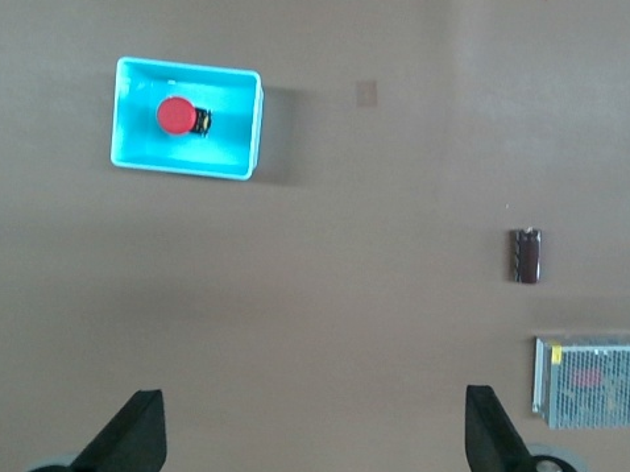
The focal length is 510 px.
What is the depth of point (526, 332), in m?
0.627
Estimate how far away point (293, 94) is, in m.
0.589
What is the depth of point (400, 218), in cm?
60.8
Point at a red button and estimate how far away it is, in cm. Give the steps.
Pixel: (175, 115)
Endpoints: (157, 115), (195, 115)
Size in the image = 195 − 157 = 38 px
Physical size ≈ 3.8 cm
Distance = focal length × physical size ÷ size in the image = 510 × 3.8 ÷ 38 = 51.0 cm
